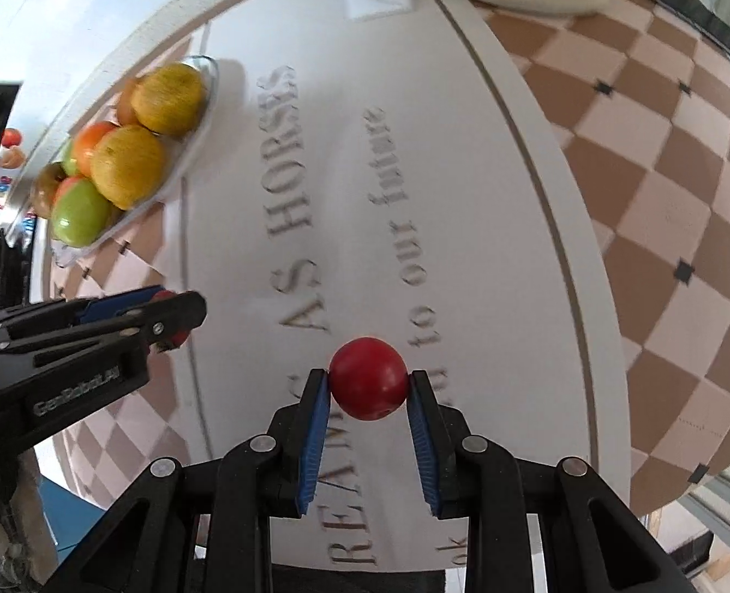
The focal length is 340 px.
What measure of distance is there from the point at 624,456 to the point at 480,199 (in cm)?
15.6

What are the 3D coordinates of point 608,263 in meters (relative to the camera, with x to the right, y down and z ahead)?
(0.121, -0.016, 0.136)

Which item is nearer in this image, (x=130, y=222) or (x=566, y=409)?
(x=566, y=409)

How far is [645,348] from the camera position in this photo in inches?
4.93

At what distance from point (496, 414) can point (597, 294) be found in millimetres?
77

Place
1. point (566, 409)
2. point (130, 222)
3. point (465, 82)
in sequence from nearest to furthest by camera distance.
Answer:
1. point (566, 409)
2. point (465, 82)
3. point (130, 222)

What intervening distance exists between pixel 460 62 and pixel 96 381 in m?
0.24

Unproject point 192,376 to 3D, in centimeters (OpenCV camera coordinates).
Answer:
(-11.4, 5.3, 20.0)

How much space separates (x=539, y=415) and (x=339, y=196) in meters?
0.15

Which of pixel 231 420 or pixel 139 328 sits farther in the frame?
pixel 231 420

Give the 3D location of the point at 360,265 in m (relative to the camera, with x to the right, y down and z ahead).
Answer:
(-0.002, -0.016, 0.173)

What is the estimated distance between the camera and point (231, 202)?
20.5 cm

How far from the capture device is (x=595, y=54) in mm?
142

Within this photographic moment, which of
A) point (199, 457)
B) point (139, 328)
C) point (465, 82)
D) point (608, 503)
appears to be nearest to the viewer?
point (608, 503)

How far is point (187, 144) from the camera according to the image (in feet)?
0.71

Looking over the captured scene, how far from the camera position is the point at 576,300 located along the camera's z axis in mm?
140

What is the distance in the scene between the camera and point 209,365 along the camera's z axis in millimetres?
196

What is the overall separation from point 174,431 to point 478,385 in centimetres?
20.4

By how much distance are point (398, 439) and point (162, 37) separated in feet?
1.66

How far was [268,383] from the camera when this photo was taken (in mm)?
182

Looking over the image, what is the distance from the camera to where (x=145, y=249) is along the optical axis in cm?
22.9

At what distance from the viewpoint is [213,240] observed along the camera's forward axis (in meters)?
0.20

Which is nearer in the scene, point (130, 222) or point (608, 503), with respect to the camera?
point (608, 503)
